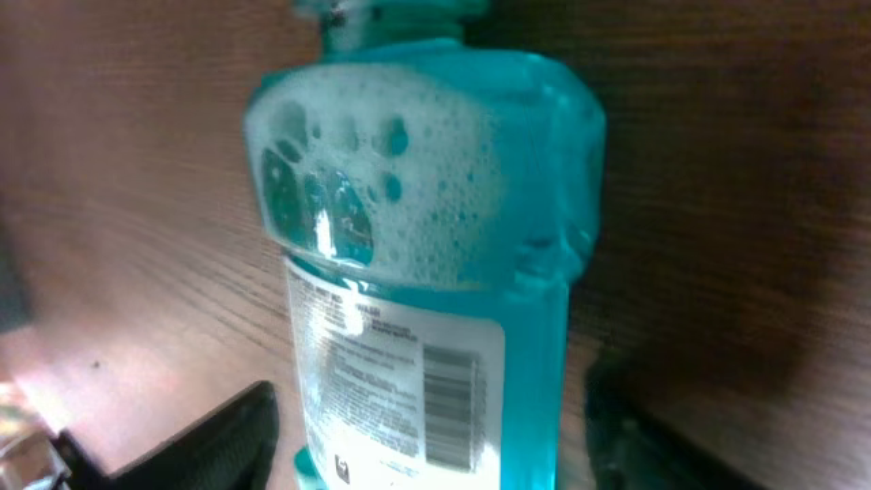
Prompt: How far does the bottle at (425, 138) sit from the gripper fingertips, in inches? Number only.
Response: 2.3

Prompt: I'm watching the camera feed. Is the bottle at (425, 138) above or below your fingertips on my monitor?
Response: above

